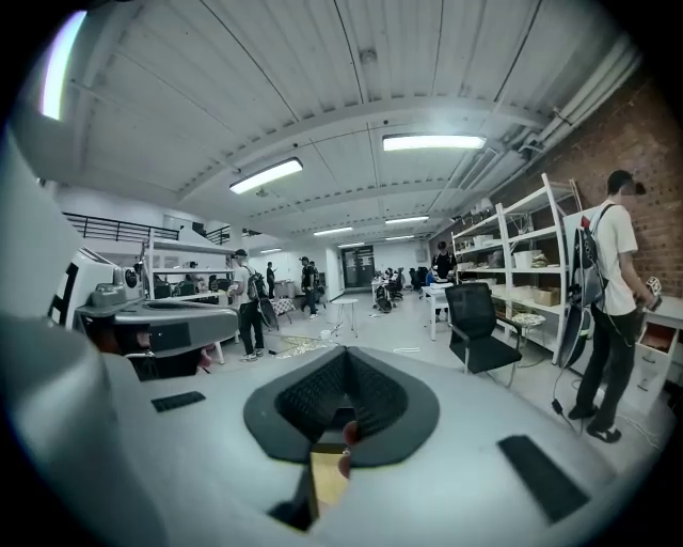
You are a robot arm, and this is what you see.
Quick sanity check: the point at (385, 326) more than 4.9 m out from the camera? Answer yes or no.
no
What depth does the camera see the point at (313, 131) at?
It's 1.42 m away.
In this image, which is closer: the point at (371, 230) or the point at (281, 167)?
It's the point at (281, 167).
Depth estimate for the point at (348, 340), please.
The depth is 2.72 m.
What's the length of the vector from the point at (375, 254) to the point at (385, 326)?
2.68 m
